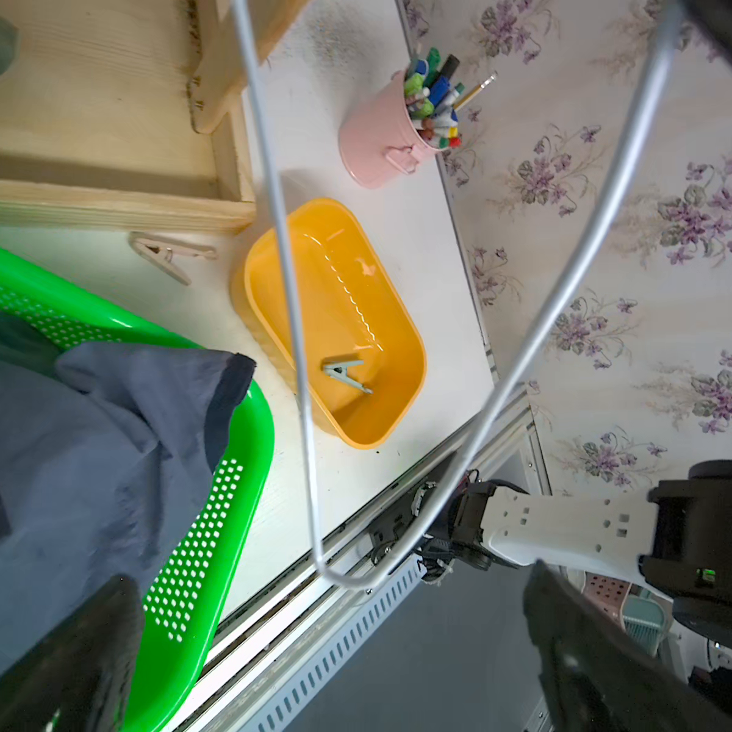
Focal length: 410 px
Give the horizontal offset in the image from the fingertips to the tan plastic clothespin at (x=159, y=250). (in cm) 16.5 cm left.
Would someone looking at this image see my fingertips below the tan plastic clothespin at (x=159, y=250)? Yes.
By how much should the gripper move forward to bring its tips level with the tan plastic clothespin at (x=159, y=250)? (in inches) About 12.7 in.
